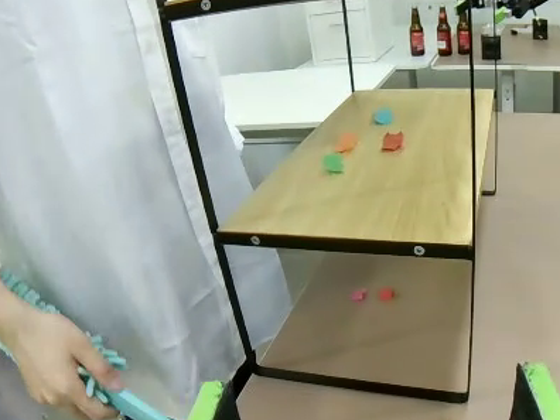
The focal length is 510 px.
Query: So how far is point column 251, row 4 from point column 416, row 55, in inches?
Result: Best guess: 78.7in.
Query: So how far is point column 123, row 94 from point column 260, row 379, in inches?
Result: Best guess: 13.0in.
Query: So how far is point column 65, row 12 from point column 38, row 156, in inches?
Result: Best guess: 5.9in.
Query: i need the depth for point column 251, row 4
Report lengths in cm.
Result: It's roughly 30.9cm from the lens.
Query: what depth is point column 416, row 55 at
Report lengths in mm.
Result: Roughly 2132mm from the viewpoint.
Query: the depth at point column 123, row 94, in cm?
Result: The camera is 53.7cm from point column 123, row 94.
